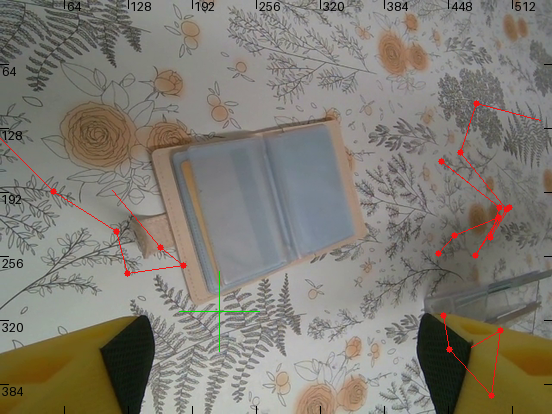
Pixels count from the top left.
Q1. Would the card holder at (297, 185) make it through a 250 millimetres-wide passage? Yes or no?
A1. yes

